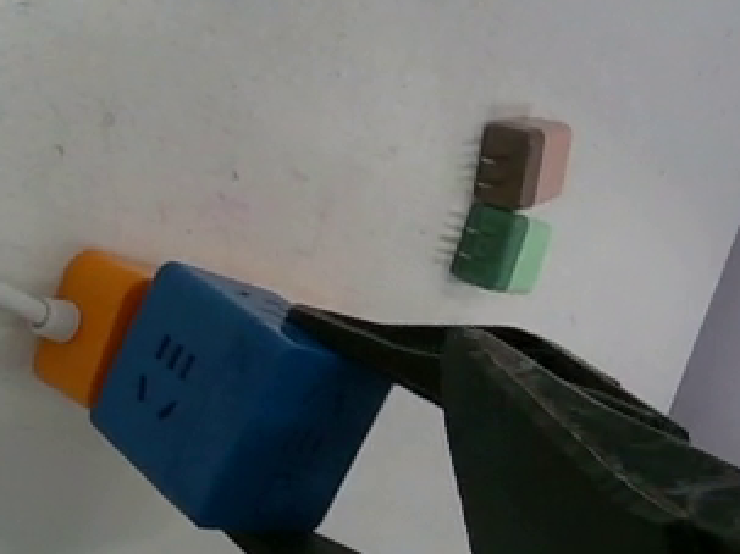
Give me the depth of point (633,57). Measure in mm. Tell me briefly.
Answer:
Approximately 594 mm.
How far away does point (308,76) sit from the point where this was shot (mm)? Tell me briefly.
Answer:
About 379 mm.
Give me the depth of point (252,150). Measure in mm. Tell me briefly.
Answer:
Its depth is about 367 mm.
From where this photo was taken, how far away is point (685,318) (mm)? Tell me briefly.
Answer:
Its depth is about 804 mm.
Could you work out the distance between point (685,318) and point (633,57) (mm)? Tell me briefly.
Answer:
Straight line: 281 mm.
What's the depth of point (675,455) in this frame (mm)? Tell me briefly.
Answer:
Somewhere near 100 mm.
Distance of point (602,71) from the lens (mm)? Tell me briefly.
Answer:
569 mm, roughly.
